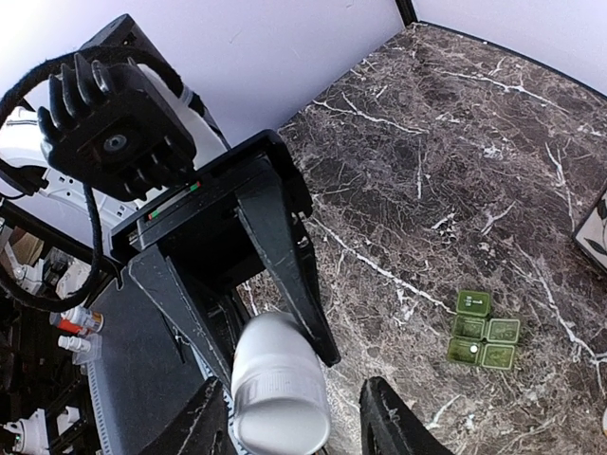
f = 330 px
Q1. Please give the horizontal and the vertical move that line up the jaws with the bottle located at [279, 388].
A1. Left by 0.2 inches, then up by 0.4 inches

